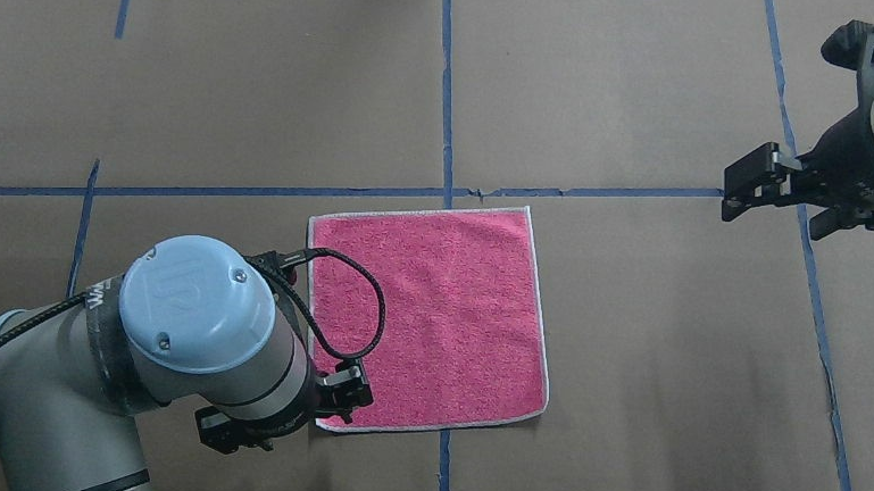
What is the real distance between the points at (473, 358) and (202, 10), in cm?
55.3
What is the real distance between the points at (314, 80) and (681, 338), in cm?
51.7
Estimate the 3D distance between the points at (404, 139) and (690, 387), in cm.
42.3
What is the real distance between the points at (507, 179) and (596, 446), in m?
0.312
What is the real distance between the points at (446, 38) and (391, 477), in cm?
53.0
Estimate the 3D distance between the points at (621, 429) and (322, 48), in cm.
57.1
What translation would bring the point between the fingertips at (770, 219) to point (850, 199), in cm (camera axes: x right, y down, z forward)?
1.3, -0.5, -12.7
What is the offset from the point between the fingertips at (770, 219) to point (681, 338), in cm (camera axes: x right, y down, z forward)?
-5.4, 11.6, 10.4
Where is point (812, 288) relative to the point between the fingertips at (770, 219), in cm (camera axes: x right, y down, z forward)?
9.3, 6.3, 12.3
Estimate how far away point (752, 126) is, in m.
0.932
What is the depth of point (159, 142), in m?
0.916
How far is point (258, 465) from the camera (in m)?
0.789
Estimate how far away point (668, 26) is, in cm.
98.0
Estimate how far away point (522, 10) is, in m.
0.984
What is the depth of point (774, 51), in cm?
97.4
